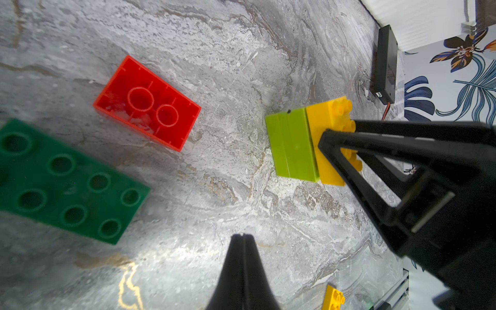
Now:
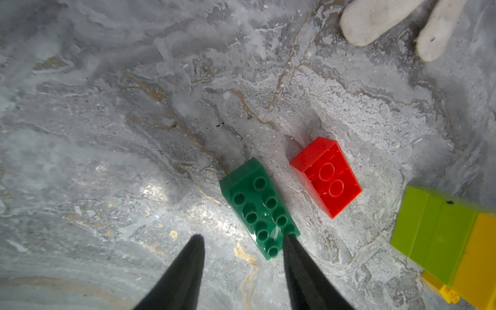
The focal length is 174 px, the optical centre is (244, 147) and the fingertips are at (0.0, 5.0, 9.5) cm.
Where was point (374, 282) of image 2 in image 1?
[283, 200]
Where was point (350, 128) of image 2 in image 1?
[174, 54]
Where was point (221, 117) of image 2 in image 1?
out of view
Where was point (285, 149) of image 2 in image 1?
[89, 99]
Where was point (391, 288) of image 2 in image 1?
[299, 197]
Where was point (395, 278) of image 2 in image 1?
[299, 187]
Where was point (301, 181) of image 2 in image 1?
[133, 131]
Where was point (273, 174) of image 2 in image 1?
[85, 137]
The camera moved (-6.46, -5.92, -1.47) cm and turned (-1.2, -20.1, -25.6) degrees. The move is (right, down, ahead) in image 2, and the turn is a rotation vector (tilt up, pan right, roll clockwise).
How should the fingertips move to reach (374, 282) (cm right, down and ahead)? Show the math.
In image 1: (283, 200)
Lens distortion: small
Without the rotation = (283, 200) rotated by (1.2, 20.1, 25.6) degrees = (321, 230)
Parallax in x = 321 - 374 = -53 px
Pixels from centre = 321 - 244 = 77 px
Depth = (focal length * move right - pixels from centre * move ahead) / parallax = (174 * (-6.46) - 77 * (-1.47)) / (-53) = (-1124.04 - (-113.19)) / (-53) = -1010.85 / (-53) = 19.1 cm
Right of the camera ~ 14.4 cm
Down from the camera ~ 14.0 cm
Offset = (right, down, depth) - fingertips = (14.4, 14.0, 19.1) - (0.0, 5.0, 9.5) = (14.4, 9.0, 9.6) cm
Would closing now pinch that exact spot? no
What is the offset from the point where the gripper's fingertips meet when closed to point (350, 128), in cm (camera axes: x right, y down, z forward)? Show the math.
In image 1: (174, 54)
Lens distortion: small
Without the rotation = (174, 54) rotated by (1.2, 20.1, 25.6) degrees = (282, 45)
Parallax in y = 45 - 128 = -83 px
Pixels from centre = 45 - 147 = -102 px
Depth = (focal length * move down - pixels from centre * move ahead) / parallax = (174 * (-5.92) - (-102) * (-1.47)) / (-83) = (-1030.08 - 149.94) / (-83) = -1180.02 / (-83) = 14.2 cm
Right of the camera ~ 8.7 cm
Down from the camera ~ -1.4 cm
Offset = (right, down, depth) - fingertips = (8.7, -1.4, 14.2) - (0.0, 5.0, 9.5) = (8.7, -6.4, 4.7) cm
Would closing now pinch that exact spot? no
